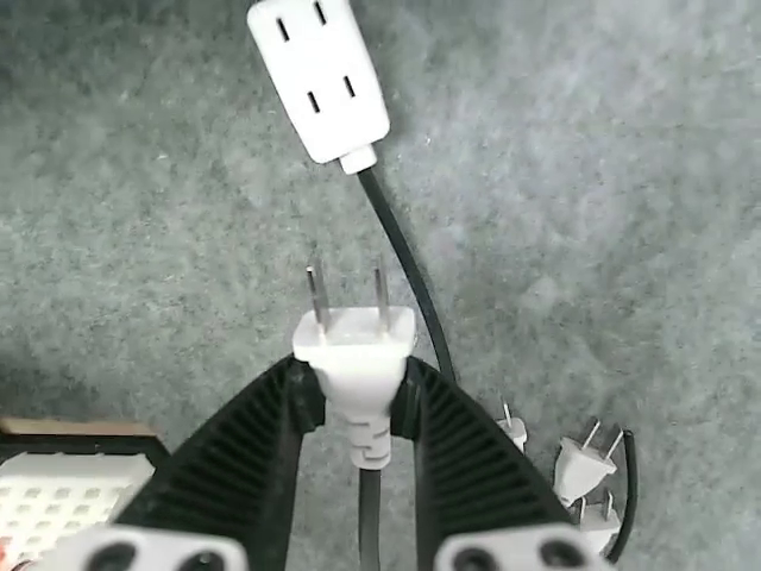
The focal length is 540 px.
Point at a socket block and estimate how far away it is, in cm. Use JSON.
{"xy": [319, 77], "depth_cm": 17.0}
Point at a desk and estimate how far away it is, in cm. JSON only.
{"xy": [618, 214], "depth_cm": 21.5}
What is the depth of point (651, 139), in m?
0.21
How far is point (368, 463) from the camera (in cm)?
13.5
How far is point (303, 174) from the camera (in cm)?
19.9
